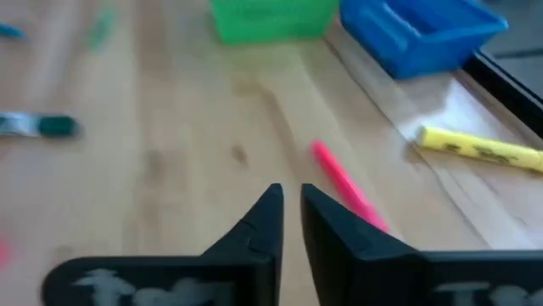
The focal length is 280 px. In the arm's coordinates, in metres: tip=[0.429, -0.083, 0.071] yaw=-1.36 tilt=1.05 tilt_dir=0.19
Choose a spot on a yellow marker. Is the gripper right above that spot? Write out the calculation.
Yellow marker: pixel (481, 148)
Where the gripper would land: (282, 264)
Error right in the picture: about 0.165 m
Error up in the picture: about 0.089 m
Picture right, in the arm's axes = (cos(yaw), sin(yaw)) = (cos(-1.36), sin(-1.36)) = (0.209, -0.978)
Picture up, in the arm's axes = (-sin(yaw), cos(yaw)) = (0.978, 0.209)
Move = error right * picture right + error up * picture up = 0.165 * (0.209, -0.978) + 0.089 * (0.978, 0.209) = (0.122, -0.143) m
Target = tip + move = (0.429, -0.083) + (0.122, -0.143) = (0.551, -0.226) m
Distance to move = sqrt(0.122^2 + (-0.143)^2) = 0.188 m
Lined up (within 0.02 m)? 0.188 >= 0.02, so no
